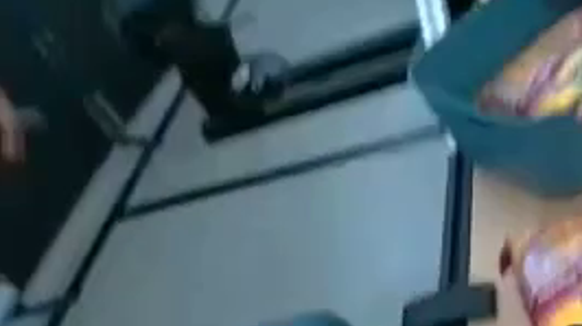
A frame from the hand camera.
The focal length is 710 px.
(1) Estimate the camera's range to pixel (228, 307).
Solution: around 194cm
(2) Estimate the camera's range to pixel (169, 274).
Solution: around 221cm
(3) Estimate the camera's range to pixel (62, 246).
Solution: around 271cm
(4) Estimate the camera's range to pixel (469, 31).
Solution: around 50cm
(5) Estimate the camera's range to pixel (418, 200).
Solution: around 186cm
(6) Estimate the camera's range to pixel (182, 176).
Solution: around 265cm
